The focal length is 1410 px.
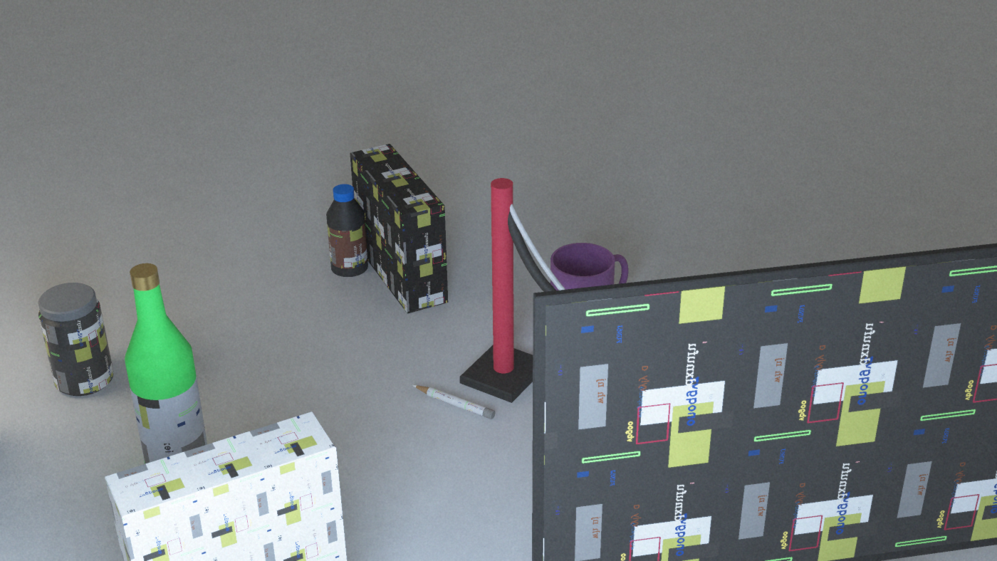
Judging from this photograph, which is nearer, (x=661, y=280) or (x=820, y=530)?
(x=661, y=280)

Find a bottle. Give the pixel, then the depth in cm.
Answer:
(162, 375), 158.8 cm

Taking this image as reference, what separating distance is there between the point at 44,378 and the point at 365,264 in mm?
484

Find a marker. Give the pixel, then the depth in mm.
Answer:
(457, 401), 1821 mm

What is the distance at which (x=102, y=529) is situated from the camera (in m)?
1.646

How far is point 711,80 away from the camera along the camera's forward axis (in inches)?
103.42

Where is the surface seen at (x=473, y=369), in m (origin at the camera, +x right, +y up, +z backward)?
(-0.033, -0.118, -1.870)

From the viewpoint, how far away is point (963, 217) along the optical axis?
2211 mm

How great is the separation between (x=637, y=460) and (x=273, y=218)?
110.4 centimetres

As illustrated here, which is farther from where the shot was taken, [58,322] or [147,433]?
[58,322]

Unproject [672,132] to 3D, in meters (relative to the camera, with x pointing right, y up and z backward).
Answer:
(0.303, 0.258, -2.458)

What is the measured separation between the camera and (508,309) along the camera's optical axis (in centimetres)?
180.9

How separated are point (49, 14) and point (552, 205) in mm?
1285

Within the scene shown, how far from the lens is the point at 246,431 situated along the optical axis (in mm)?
1792

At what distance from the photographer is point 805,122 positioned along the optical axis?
2.485 m

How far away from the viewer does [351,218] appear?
2.036 m

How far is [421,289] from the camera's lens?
1994 mm

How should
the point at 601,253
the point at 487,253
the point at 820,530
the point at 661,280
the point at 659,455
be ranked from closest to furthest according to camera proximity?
the point at 661,280 < the point at 659,455 < the point at 820,530 < the point at 601,253 < the point at 487,253

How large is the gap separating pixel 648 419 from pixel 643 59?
1571mm
